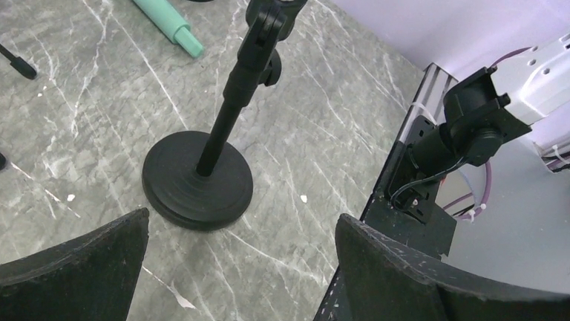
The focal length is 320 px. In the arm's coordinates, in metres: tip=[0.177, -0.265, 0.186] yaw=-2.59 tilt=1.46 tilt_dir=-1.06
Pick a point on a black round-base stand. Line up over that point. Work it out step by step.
Black round-base stand: at (201, 202)
Spot straight below the gripper: (183, 295)
Gap right in the image ~ 0.004 m
Gap up in the image ~ 0.085 m
Image right, in the arm's axes = (cos(yaw), sin(yaw)) = (cos(-2.59), sin(-2.59)) = (-0.852, -0.524)
Image up, in the arm's axes = (-sin(yaw), cos(yaw)) = (0.524, -0.852)
Move = gap right * image right + gap up * image up = 0.004 * (-0.852, -0.524) + 0.085 * (0.524, -0.852) = (0.041, -0.075) m
Goal = tip + move = (0.177, -0.265) + (0.041, -0.075) = (0.218, -0.340) m
Distance to move = sqrt(0.041**2 + (-0.075)**2) = 0.085 m
Lined up to begin with (within 0.02 m)? 0.085 >= 0.02, so no
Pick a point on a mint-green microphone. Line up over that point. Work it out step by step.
Mint-green microphone: at (177, 22)
Spot straight below the gripper: (183, 295)
Gap right in the image ~ -0.056 m
Gap up in the image ~ 0.320 m
Image right, in the arm's axes = (cos(yaw), sin(yaw)) = (cos(-2.59), sin(-2.59)) = (-0.852, -0.524)
Image up, in the arm's axes = (-sin(yaw), cos(yaw)) = (0.524, -0.852)
Move = gap right * image right + gap up * image up = -0.056 * (-0.852, -0.524) + 0.320 * (0.524, -0.852) = (0.215, -0.243) m
Goal = tip + move = (0.177, -0.265) + (0.215, -0.243) = (0.392, -0.508) m
Distance to move = sqrt(0.215**2 + (-0.243)**2) = 0.324 m
Lined up to begin with (within 0.02 m)? 0.324 >= 0.02, so no
